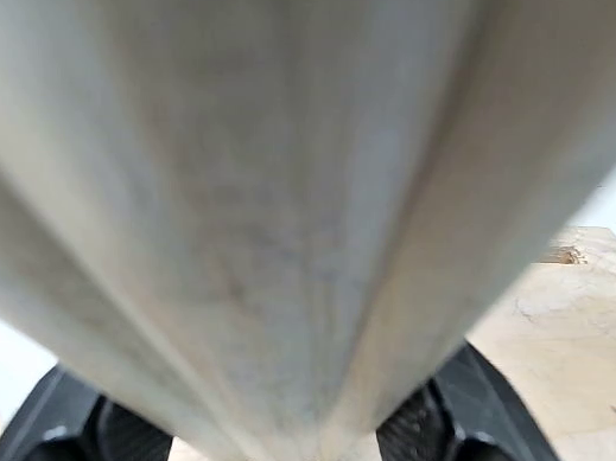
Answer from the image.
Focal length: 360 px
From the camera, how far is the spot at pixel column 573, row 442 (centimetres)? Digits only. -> 10.6
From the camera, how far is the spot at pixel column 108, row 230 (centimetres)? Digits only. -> 4.1
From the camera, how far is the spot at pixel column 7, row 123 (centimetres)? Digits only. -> 3.5
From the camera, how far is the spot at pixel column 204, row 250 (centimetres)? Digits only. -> 4.4
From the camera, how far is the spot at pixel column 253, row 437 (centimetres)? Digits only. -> 6.6
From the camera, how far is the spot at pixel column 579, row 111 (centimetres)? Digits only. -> 4.0
